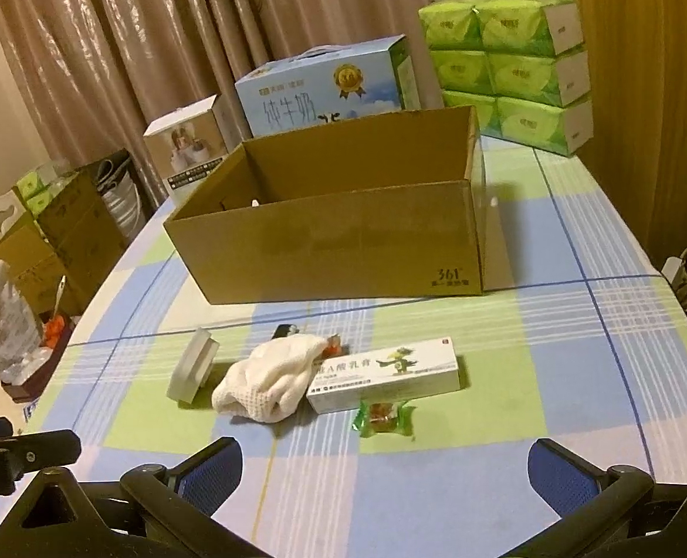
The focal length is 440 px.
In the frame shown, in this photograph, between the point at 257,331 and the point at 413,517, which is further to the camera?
the point at 257,331

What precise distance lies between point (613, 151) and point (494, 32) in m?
0.374

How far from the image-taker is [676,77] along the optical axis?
0.614 metres

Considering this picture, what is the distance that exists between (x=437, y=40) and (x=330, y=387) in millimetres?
620

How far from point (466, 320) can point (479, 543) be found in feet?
0.708

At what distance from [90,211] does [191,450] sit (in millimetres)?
1318

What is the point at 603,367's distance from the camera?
31.7cm

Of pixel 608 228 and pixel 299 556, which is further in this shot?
pixel 608 228

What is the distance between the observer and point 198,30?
1.405m

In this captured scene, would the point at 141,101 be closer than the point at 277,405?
No

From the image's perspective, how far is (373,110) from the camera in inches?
25.71

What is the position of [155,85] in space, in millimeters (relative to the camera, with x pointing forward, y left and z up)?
(1516, 754, 785)

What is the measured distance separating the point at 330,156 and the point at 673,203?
30.74 inches

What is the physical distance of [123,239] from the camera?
1563 millimetres

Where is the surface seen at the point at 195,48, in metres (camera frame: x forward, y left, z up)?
(1.439, 0.575, 0.887)

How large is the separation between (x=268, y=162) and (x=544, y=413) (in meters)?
0.507

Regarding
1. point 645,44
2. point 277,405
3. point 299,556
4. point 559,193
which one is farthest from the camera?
point 645,44

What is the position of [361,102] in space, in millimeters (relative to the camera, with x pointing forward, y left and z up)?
(650, -22, 277)

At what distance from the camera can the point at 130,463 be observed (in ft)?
1.243

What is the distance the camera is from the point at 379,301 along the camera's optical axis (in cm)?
46.6

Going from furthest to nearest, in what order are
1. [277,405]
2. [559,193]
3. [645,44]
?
[645,44], [559,193], [277,405]

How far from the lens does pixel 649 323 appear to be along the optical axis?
33.6cm

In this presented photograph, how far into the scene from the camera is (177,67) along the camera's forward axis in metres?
1.507
